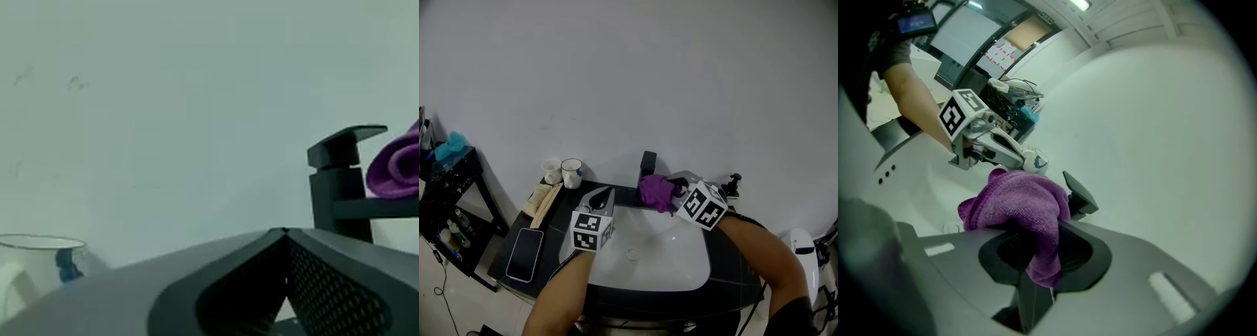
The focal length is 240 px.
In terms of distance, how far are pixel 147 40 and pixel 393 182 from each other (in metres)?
0.302

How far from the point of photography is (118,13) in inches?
10.87

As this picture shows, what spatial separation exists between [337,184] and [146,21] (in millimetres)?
300

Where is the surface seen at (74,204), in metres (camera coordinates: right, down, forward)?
(-0.132, 0.038, 0.236)

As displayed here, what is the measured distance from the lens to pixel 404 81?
32.7cm

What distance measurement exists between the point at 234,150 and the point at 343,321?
210 mm

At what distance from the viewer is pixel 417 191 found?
0.106m

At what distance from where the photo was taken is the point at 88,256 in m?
0.230

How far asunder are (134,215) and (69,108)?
0.130m

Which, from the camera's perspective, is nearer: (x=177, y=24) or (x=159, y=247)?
(x=159, y=247)

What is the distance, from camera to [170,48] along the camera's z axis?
0.908ft

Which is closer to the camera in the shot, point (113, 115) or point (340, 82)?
point (113, 115)

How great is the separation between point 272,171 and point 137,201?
0.475 ft

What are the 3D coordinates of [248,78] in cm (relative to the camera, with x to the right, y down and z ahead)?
(4.6, -11.4, 28.3)

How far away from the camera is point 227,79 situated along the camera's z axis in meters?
0.279

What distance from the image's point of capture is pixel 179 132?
261mm

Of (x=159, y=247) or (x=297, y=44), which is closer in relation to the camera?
(x=159, y=247)

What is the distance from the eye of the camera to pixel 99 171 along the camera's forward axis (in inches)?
9.63

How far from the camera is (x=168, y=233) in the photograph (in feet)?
0.797

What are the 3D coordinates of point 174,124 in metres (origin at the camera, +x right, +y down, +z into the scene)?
(-0.038, -0.046, 0.262)

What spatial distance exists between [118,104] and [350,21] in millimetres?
421
